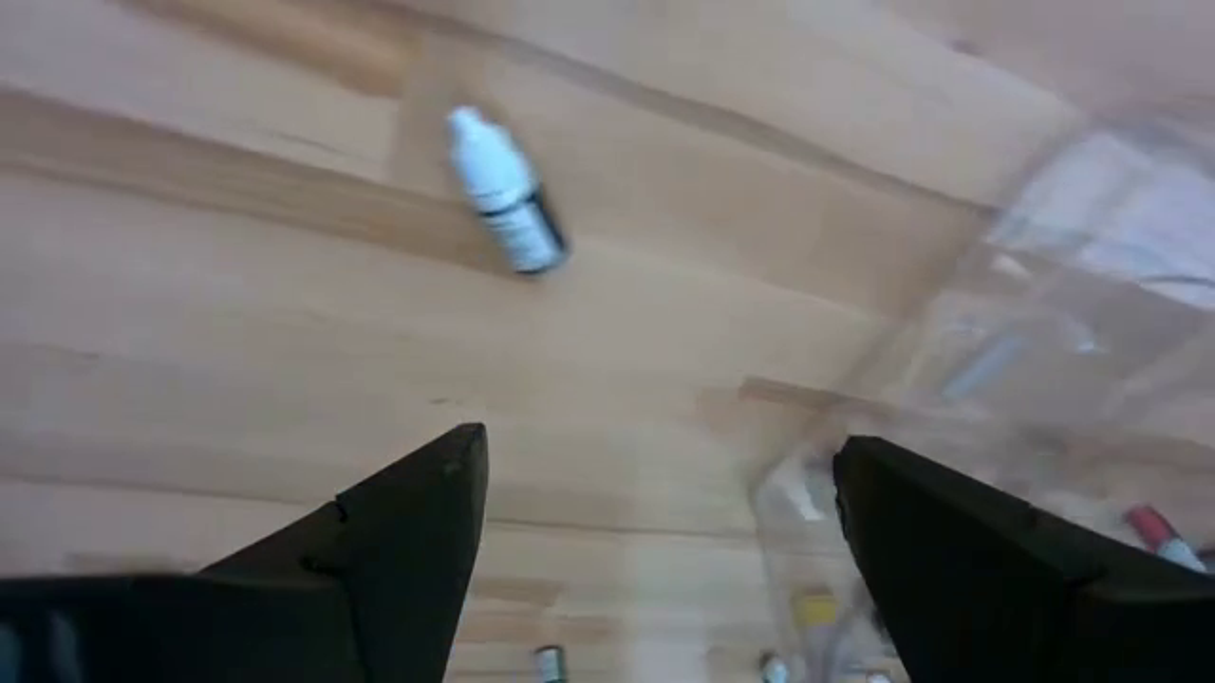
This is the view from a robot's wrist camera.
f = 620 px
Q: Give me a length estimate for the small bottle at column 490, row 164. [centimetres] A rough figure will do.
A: 5 cm
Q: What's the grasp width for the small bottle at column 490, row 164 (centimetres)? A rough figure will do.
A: 2 cm
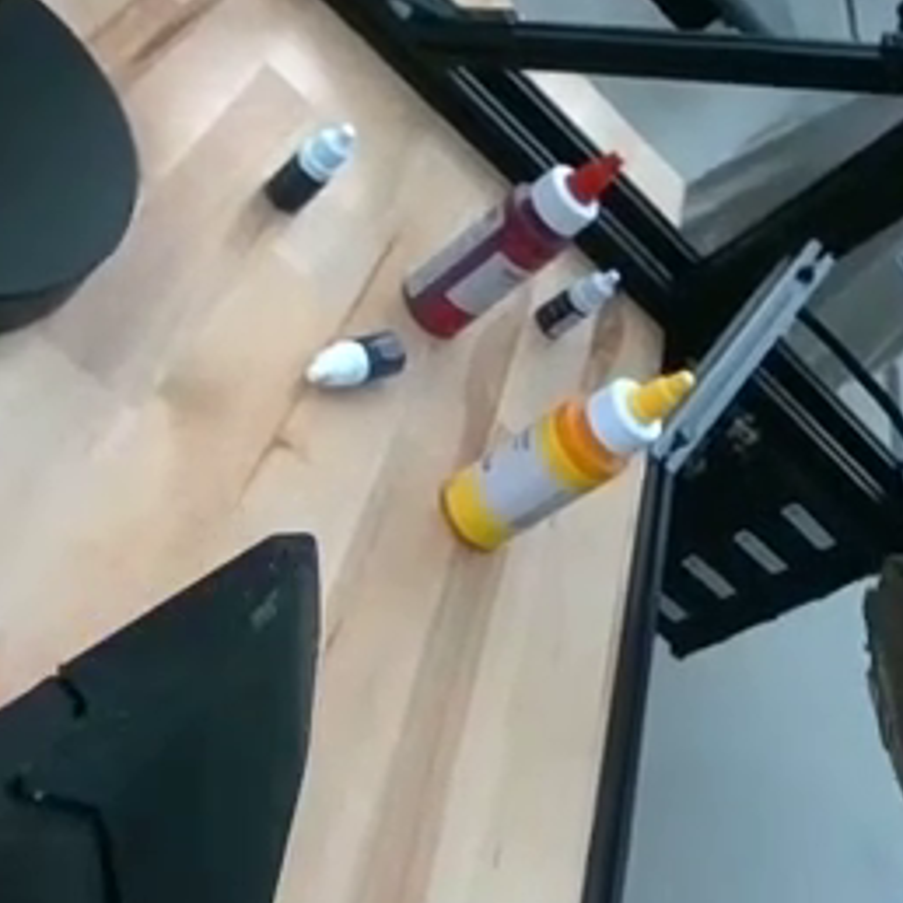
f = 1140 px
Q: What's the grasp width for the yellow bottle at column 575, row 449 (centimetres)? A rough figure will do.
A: 3 cm
